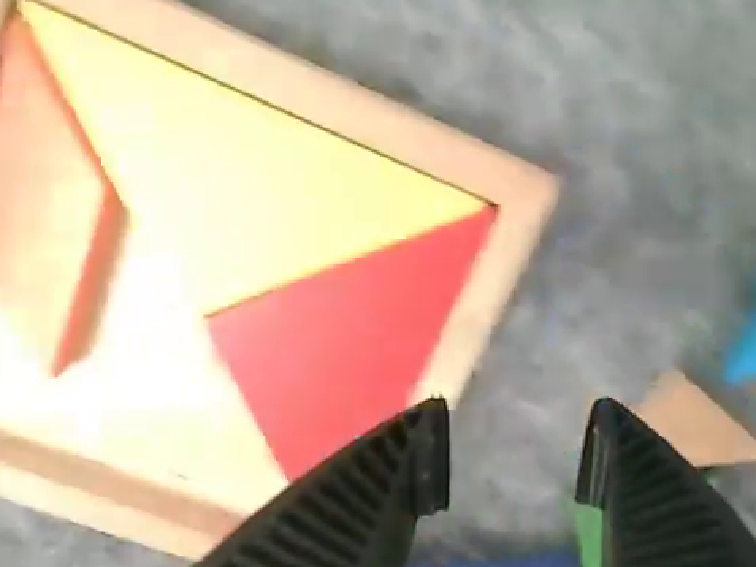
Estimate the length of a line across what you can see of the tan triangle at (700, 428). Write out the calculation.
True span ≈ 3.0 cm
Endpoints: (651, 384), (738, 463)
Span in pixels = √((738 - 651)² + (463 - 384)²) = 118 px
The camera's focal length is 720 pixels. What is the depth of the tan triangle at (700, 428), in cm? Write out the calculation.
Depth = focal length × true span / span in pixels = 720 × 3.0 / 118 = 18.3 cm
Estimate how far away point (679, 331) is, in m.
0.174
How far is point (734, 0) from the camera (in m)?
0.150
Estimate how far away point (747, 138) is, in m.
0.159
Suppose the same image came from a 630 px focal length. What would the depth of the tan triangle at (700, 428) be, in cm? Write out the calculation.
Depth = focal length × true span / span in pixels = 630 × 3.0 / 118 = 16.0 cm
